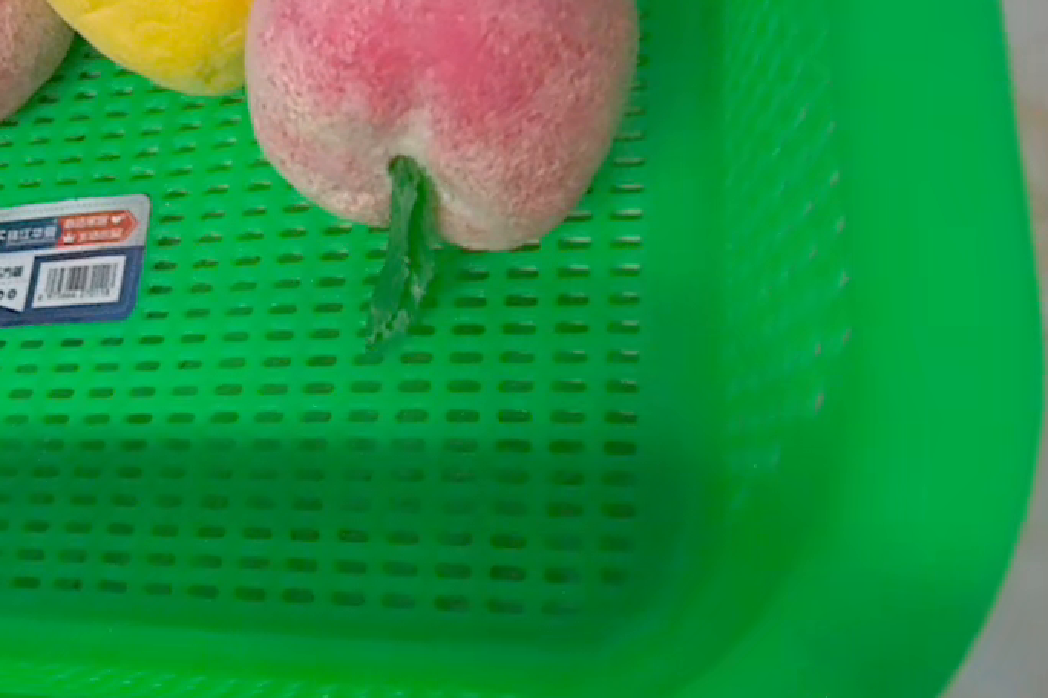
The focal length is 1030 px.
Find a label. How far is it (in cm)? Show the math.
Location: (55, 257)
Endpoints: (48, 204), (57, 323)
Size in the image = √((57 - 48)² + (323 - 204)²) = 119 px
Real size ≈ 3.4 cm
Depth = focal length × real size / size in the image = 1030 × 3.4 / 119 = 29.4 cm
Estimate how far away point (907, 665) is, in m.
0.110
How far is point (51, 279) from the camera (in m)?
0.278
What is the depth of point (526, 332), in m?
0.240
